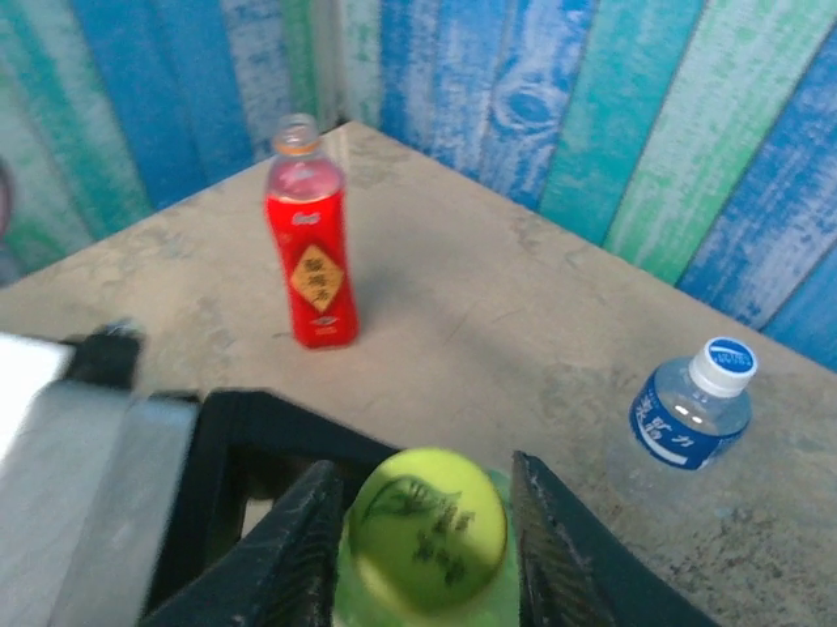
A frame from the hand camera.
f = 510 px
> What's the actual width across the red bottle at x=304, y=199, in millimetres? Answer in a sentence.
The estimated width of the red bottle at x=304, y=199 is 53 mm.
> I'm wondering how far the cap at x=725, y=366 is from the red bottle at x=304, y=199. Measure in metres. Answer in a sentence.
The distance separating the red bottle at x=304, y=199 and the cap at x=725, y=366 is roughly 0.286 m.
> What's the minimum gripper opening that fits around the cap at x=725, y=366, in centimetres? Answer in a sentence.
Measured across, the cap at x=725, y=366 comes to 3.0 cm.
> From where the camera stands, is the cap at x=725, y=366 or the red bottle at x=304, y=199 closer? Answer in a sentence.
Out of the cap at x=725, y=366 and the red bottle at x=304, y=199, closest to the camera is the cap.
